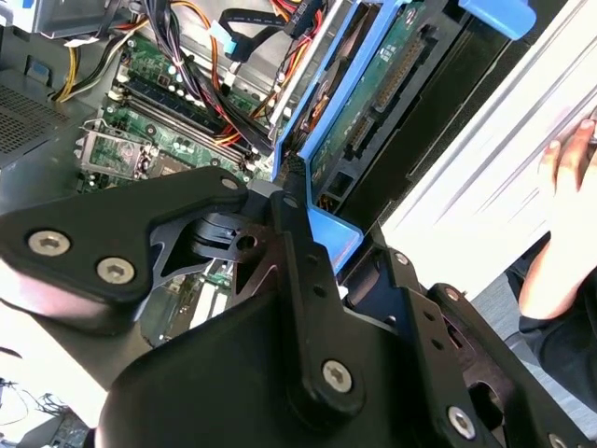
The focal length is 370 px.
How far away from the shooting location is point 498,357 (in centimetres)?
9.4

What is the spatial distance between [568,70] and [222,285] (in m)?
0.470

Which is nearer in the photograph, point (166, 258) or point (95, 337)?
point (95, 337)

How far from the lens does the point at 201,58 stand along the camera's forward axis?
363mm

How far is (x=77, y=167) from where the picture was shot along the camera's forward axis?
414 millimetres

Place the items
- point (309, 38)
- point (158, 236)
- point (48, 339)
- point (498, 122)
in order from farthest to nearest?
point (498, 122)
point (309, 38)
point (158, 236)
point (48, 339)

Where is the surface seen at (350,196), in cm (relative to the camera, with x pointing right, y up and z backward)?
(1.9, 0.9, -13.3)

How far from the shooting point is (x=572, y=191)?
1.307ft

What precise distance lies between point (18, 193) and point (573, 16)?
1.741ft

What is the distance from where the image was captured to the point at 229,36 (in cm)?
20.2

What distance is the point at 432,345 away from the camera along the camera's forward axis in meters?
0.081

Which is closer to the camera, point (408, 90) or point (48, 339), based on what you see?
point (48, 339)

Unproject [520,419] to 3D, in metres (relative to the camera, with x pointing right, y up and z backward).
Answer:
(0.049, -0.043, -0.079)

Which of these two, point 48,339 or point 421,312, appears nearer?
point 48,339

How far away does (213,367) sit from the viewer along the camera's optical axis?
61 millimetres

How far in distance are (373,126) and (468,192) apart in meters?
0.371

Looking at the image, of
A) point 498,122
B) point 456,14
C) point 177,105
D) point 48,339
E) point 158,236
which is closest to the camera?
point 48,339

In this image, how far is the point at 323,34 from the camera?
22.6cm

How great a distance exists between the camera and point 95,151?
1.323 feet

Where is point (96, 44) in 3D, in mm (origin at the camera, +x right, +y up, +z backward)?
(-195, 173, -356)

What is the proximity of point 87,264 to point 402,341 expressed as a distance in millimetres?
68

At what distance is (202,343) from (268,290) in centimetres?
2.3
